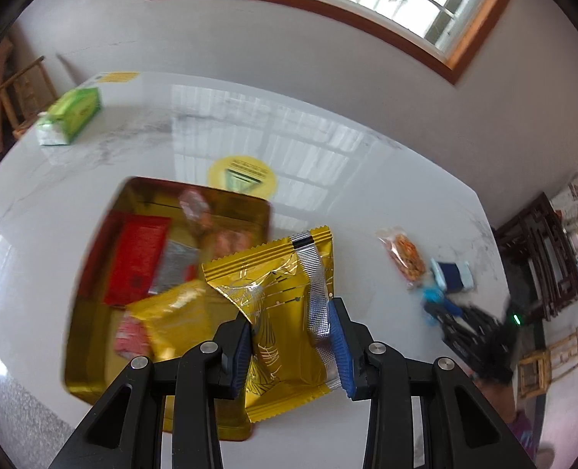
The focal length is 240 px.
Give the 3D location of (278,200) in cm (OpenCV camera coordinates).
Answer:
(-1.5, -4.7, 32.6)

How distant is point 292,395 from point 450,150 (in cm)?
151.3

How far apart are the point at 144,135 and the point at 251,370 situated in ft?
1.304

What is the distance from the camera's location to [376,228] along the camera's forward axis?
355 mm

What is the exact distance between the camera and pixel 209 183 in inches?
12.09

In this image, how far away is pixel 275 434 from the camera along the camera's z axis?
0.171 metres

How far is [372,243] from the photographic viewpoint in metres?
0.337

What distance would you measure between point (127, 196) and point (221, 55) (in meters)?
0.994

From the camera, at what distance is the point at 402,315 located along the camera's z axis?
284mm

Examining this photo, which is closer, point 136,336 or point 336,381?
point 336,381

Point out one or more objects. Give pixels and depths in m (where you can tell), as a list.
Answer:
- green box [70,114]
- open gold-lined tin [95,327]
- red packet [137,258]: 0.210 m
- gold snack packet [279,289]: 0.111 m

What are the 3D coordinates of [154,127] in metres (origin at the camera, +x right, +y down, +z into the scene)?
(-0.239, -0.193, 0.340)

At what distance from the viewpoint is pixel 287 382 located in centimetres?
9.9

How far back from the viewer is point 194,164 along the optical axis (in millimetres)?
318

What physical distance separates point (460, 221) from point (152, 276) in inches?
24.55

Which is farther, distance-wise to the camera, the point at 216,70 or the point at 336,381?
the point at 216,70

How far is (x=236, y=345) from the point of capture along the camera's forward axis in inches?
3.14
